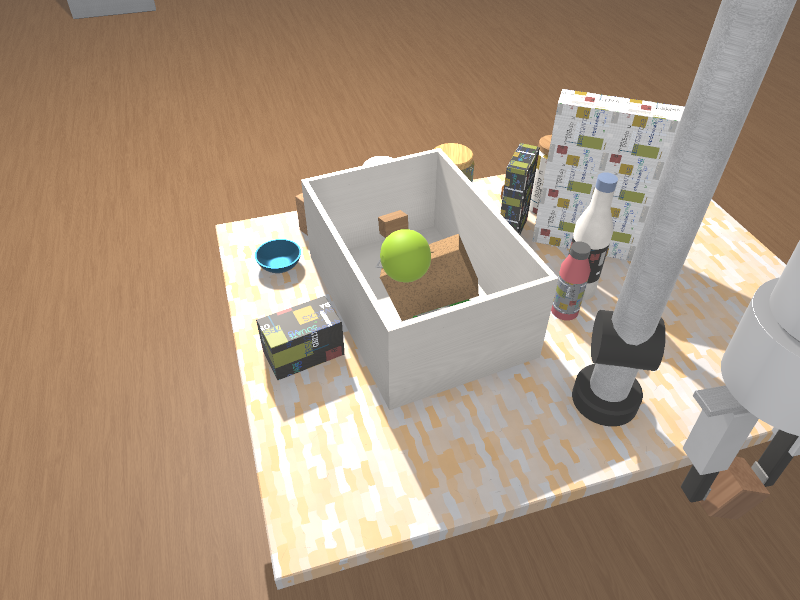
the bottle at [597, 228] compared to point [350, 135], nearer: the bottle at [597, 228]
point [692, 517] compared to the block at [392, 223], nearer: the block at [392, 223]
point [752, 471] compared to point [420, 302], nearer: point [752, 471]
